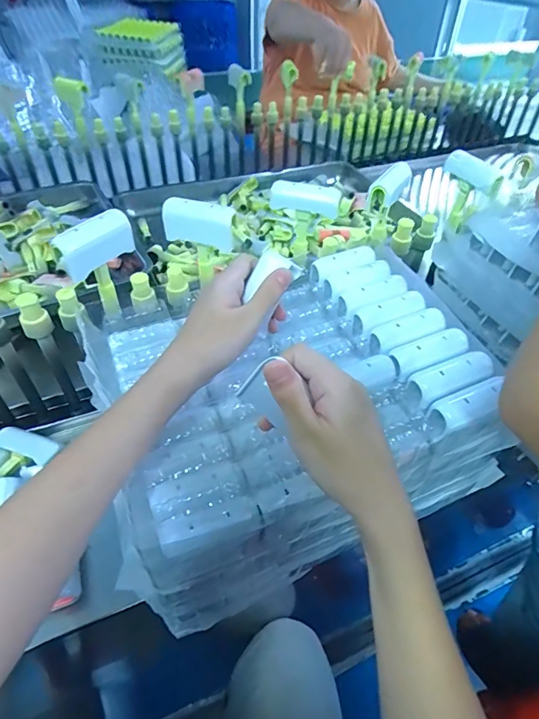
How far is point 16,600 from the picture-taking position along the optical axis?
0.250 meters

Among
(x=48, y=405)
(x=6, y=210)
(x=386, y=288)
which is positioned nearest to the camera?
(x=386, y=288)

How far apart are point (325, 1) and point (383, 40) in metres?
0.279

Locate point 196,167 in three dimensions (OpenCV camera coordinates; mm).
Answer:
(-171, -447, 1003)

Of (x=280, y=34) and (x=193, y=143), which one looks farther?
(x=280, y=34)

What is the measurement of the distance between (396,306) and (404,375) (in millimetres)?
86

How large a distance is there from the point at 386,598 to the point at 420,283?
0.310 m

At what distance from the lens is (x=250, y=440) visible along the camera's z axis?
0.361m

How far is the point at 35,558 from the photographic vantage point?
0.844ft

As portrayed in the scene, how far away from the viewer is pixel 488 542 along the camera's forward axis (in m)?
1.255

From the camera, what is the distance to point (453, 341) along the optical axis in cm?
40.2

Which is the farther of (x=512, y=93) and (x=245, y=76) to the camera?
(x=512, y=93)

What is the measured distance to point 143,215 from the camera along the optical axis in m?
0.900

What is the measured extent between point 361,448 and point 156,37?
7.075ft

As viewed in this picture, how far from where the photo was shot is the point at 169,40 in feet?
6.200

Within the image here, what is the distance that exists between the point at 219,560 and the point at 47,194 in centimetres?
73.3

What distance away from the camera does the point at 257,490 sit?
338mm

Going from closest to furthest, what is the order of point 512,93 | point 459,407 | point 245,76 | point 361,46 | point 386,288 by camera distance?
point 459,407 < point 386,288 < point 245,76 < point 512,93 < point 361,46

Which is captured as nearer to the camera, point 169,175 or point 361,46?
point 169,175

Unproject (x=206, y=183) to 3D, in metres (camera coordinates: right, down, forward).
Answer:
(-0.143, -0.400, 0.980)

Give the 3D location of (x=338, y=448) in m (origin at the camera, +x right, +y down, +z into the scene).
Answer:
(0.044, 0.057, 0.276)

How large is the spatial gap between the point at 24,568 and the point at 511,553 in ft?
4.471

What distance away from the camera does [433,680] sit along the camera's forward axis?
0.875 ft
